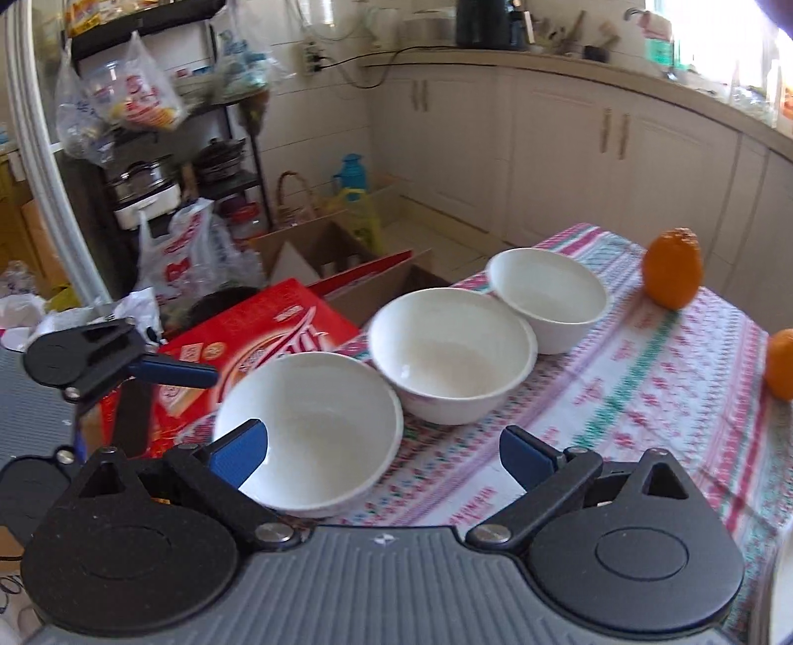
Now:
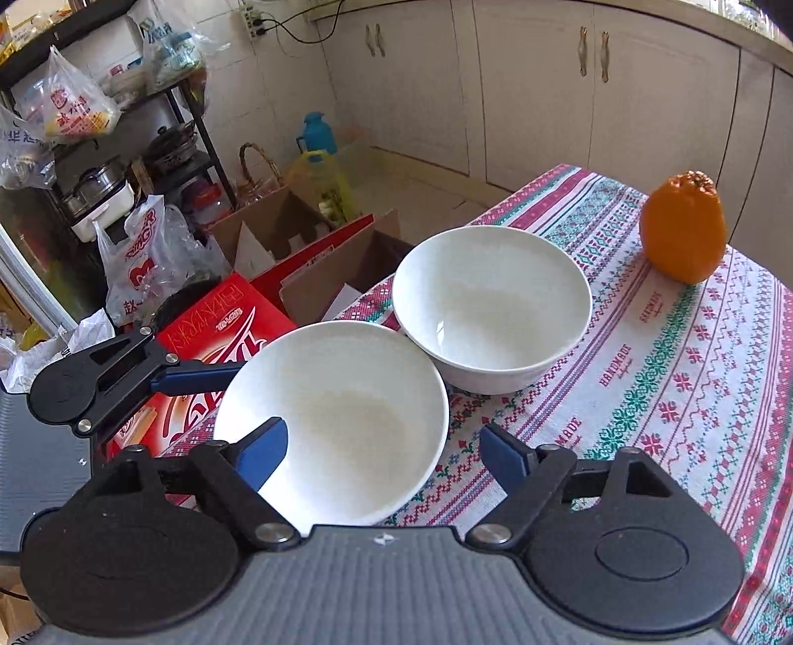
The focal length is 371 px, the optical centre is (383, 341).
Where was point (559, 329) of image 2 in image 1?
[587, 318]
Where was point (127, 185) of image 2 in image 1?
[176, 185]
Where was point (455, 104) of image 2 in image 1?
[485, 165]
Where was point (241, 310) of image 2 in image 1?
[300, 308]
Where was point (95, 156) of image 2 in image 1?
[149, 150]
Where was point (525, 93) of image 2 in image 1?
[549, 162]
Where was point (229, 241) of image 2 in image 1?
[267, 257]
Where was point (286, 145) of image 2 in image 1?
[322, 180]
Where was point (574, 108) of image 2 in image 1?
[591, 180]
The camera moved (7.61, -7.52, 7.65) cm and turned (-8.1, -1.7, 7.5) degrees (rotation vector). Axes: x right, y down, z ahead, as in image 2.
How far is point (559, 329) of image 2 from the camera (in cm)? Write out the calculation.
Same point in image 1: (587, 318)
Lens distortion: too large to triangulate
Estimated depth ≈ 19.4 cm
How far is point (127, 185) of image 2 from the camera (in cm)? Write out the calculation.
Same point in image 1: (176, 185)
Lens distortion: too large to triangulate
Estimated depth ≈ 89.9 cm
